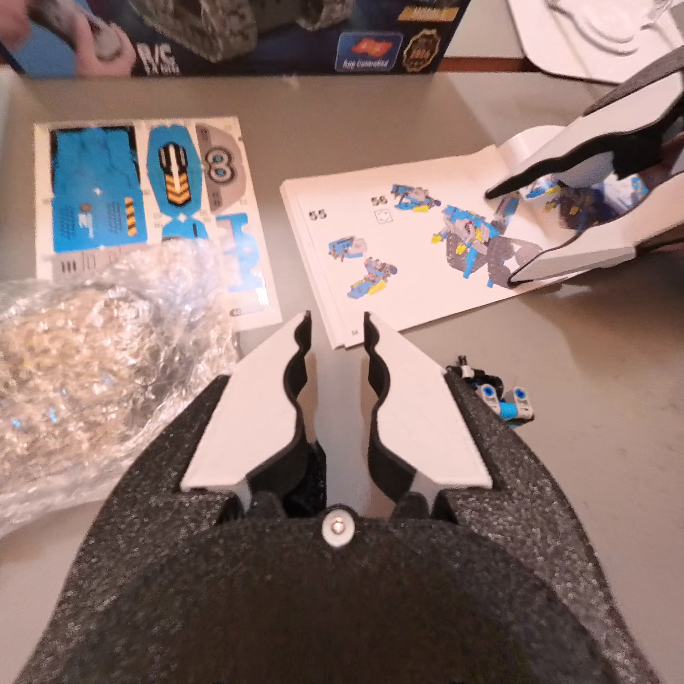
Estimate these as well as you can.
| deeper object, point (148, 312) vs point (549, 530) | Point (148, 312) |
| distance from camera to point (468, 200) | 22.5 centimetres |
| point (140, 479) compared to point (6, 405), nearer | Point (140, 479) |
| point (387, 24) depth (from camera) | 21.8 centimetres |
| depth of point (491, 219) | 22.5 centimetres |
